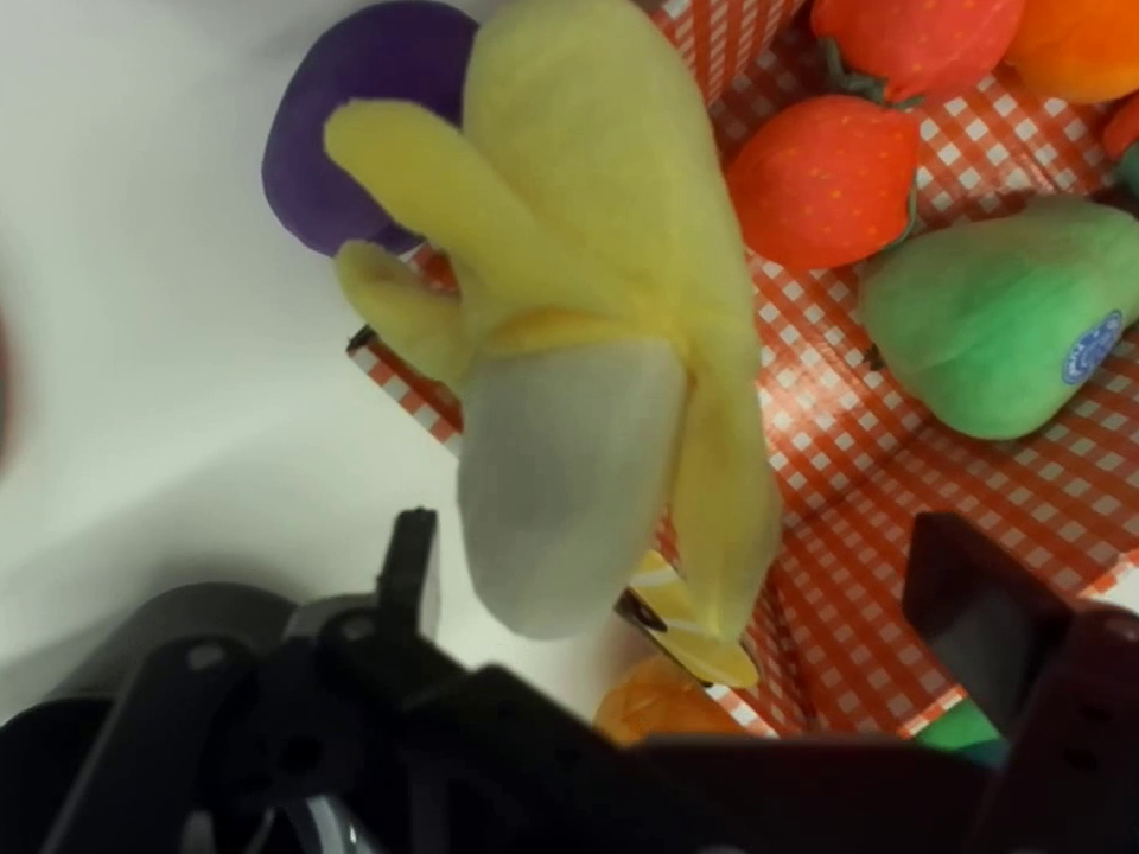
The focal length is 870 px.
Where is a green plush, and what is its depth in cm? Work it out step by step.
Location: (1005, 298)
Edge pixels: (916, 395), (1092, 202)
Apparent span = √((1092 − 916)² + (395 − 202)²) = 261 px
Real span ≈ 7.4 cm
Depth = focal length × real span / apparent span = 870 × 7.4 / 261 = 24.7 cm
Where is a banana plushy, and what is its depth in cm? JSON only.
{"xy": [595, 348], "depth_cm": 15.7}
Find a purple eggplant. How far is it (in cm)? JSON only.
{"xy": [394, 51], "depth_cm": 24.0}
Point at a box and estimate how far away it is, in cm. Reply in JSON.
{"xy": [1090, 490], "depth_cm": 23.8}
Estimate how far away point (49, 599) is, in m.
0.35
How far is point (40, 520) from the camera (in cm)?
34.1
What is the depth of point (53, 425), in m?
0.33
